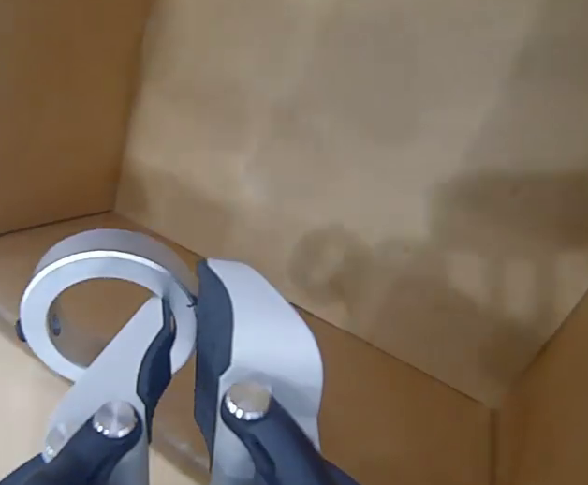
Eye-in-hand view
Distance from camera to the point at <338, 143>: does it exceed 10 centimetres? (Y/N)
Y

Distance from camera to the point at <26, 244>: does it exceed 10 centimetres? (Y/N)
Y

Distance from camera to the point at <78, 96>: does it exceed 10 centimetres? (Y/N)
Y

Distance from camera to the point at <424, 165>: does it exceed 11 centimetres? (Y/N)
Y

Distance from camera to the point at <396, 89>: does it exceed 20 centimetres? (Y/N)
Y

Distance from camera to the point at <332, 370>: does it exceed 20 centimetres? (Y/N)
Y

